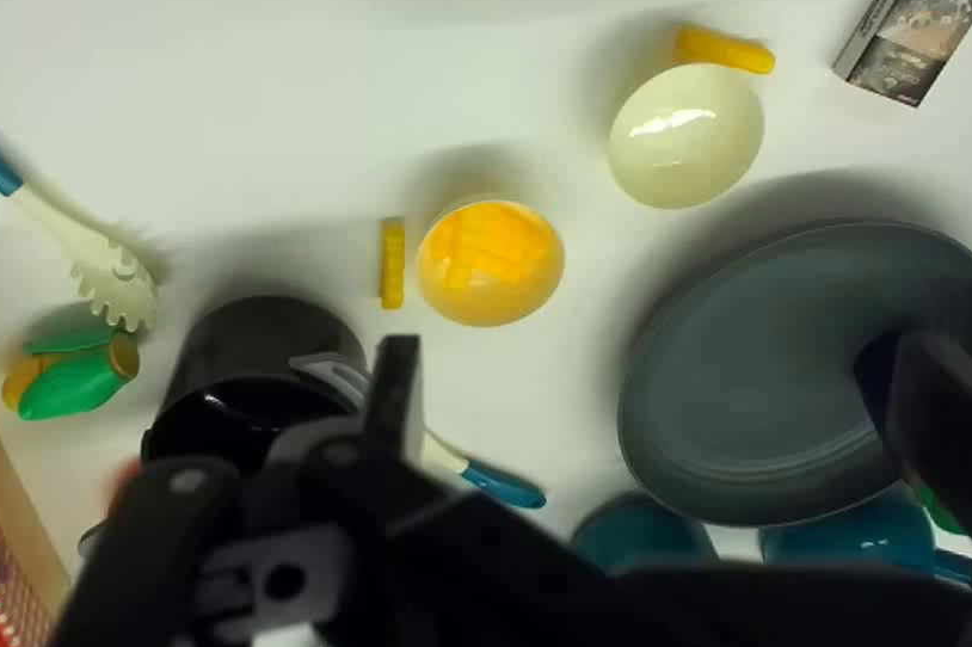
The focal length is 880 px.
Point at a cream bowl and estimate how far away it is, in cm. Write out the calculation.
Pixel: (680, 159)
Opposite edges: (605, 156), (763, 117)
Apparent span = √((763 - 605)² + (156 - 117)²) = 163 px
Physical span ≈ 8.2 cm
Distance from the camera = focal length × physical span / apparent span = 880 × 8.2 / 163 = 44.3 cm
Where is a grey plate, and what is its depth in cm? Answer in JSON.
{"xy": [744, 380], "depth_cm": 58.5}
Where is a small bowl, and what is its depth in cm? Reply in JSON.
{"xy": [481, 307], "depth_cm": 50.0}
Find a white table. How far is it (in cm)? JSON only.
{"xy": [254, 60], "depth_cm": 43.0}
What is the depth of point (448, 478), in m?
0.596
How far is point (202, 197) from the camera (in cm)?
46.7
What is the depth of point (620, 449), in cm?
61.6
